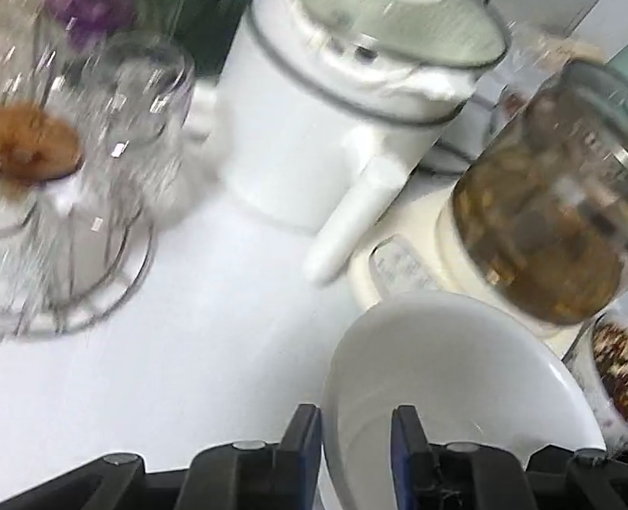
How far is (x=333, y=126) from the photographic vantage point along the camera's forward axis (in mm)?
367

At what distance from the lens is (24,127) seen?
0.251 meters

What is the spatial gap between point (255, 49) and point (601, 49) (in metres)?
0.751

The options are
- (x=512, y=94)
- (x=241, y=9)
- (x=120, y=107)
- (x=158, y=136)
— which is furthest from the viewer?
(x=512, y=94)

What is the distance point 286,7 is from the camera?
335 mm

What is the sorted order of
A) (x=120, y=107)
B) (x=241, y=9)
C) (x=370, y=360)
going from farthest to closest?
(x=241, y=9), (x=120, y=107), (x=370, y=360)

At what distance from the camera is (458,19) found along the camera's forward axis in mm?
361

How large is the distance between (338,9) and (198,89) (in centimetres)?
14.7

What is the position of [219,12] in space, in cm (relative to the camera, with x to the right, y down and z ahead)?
(-7.8, -19.4, 44.3)

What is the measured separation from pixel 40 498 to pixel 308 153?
0.327 meters

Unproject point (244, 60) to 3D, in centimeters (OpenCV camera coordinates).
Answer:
(-4.8, -13.0, 38.1)

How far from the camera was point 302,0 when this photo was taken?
1.088 ft

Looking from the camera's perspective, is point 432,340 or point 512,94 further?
point 512,94

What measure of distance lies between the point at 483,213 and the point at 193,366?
226 millimetres

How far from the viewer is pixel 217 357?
0.373 meters

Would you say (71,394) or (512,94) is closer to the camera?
(71,394)

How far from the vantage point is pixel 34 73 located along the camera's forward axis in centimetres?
28.1

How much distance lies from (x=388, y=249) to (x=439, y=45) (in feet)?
0.526

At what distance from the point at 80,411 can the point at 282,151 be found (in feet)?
0.698

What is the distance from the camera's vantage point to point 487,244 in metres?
0.409

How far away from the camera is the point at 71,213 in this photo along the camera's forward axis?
0.291 m

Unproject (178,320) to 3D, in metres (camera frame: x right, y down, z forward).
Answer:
(-0.089, 0.042, 0.378)

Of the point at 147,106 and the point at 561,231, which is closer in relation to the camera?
the point at 147,106
